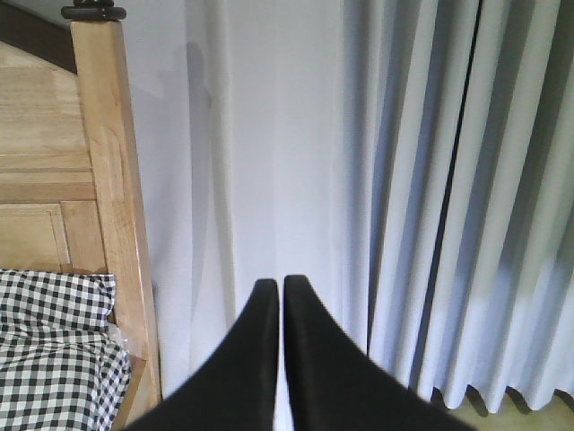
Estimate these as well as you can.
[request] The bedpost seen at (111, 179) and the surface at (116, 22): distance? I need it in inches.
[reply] 9.9 in.
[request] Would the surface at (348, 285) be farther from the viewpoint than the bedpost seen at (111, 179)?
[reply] Yes.
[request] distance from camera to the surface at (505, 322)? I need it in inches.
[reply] 45.6 in.
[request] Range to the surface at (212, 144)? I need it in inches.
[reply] 34.0 in.
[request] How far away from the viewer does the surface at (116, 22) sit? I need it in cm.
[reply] 69.3 cm.
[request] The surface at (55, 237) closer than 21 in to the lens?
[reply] No.
